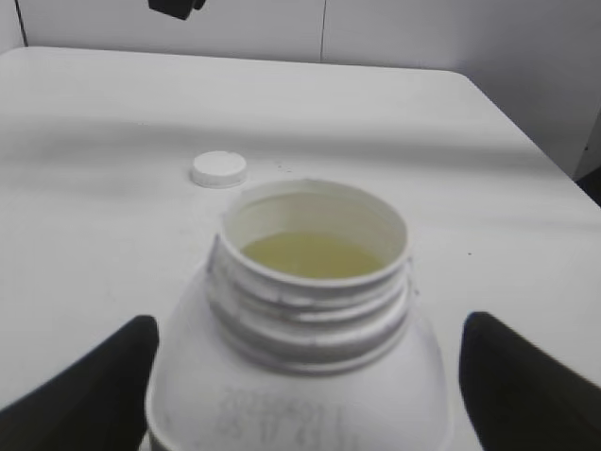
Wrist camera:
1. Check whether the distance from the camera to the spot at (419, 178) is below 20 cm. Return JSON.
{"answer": false}
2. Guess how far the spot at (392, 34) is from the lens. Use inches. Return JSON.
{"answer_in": 24}
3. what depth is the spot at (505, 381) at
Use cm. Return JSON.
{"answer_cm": 10}
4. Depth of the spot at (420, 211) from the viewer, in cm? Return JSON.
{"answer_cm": 31}
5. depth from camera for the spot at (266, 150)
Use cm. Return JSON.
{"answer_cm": 37}
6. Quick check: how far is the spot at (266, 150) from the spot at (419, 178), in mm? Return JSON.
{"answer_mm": 119}
